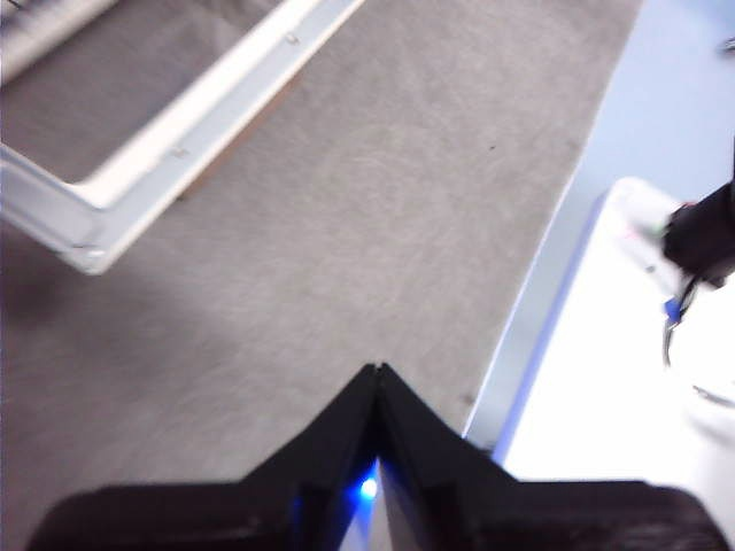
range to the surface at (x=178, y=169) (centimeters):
30.3
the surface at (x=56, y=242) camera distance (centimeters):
27.0
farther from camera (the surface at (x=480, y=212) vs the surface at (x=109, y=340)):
surface at (x=480, y=212)
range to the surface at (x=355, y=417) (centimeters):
10.0
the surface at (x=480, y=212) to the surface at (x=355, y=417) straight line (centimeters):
32.2
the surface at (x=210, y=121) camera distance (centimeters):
32.2
